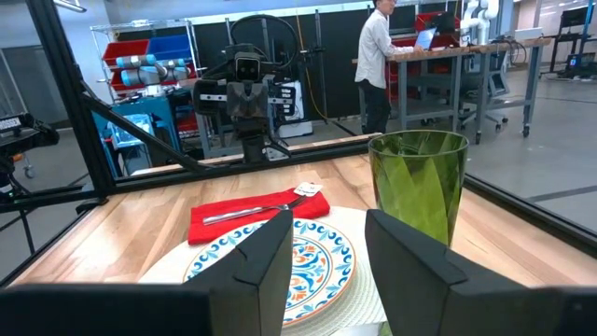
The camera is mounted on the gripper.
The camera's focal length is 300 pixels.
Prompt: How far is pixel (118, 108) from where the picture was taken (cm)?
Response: Around 227 centimeters.

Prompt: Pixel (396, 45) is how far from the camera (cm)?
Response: Looks like 336 centimeters.

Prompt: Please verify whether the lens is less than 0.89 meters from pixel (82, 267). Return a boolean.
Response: True

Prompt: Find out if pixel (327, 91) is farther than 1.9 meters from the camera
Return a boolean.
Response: True

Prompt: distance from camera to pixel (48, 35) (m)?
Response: About 0.60 meters from the camera.

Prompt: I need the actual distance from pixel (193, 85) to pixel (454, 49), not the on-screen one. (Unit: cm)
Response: That's roughly 281 centimeters.

